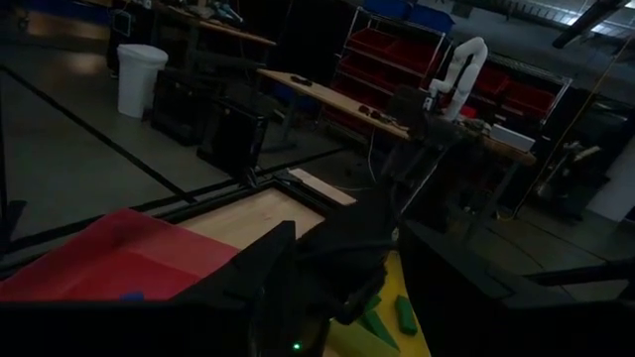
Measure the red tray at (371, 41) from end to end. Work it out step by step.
Actual size ≈ 47.5 cm
Opposite edges: (353, 35), (388, 47)
Size in pixels = √((388 − 353)² + (47 − 35)²) = 37 px
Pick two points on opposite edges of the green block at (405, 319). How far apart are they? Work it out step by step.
Actual size ≈ 7.3 cm
Opposite edges: (400, 295), (409, 335)
Size in pixels = √((409 − 400)² + (335 − 295)²) = 41 px
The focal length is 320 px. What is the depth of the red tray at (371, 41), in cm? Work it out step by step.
Depth = focal length × actual size ÷ size in pixels = 320 × 47.5 ÷ 37 = 410.8 cm
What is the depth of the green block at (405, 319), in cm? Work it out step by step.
Depth = focal length × actual size ÷ size in pixels = 320 × 7.3 ÷ 41 = 57.0 cm
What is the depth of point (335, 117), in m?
4.15
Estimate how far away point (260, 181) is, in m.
0.80
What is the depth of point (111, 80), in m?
3.76
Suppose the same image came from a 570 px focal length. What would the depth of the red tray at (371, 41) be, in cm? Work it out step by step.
Depth = focal length × actual size ÷ size in pixels = 570 × 47.5 ÷ 37 = 731.8 cm
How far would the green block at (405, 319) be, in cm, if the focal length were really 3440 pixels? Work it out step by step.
Depth = focal length × actual size ÷ size in pixels = 3440 × 7.3 ÷ 41 = 612.5 cm
